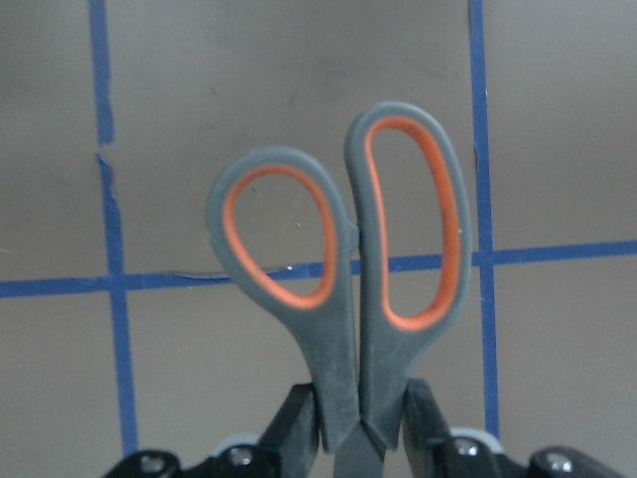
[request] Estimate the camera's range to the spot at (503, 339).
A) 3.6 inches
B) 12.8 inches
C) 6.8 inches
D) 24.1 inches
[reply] B
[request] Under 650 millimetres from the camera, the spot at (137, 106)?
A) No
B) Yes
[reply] B
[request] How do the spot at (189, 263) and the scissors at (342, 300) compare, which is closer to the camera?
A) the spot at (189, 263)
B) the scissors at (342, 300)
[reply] B
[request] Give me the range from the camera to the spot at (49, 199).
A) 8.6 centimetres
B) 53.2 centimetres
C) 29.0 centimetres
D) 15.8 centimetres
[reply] C
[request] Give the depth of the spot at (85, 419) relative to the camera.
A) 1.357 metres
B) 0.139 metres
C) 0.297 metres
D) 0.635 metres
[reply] C
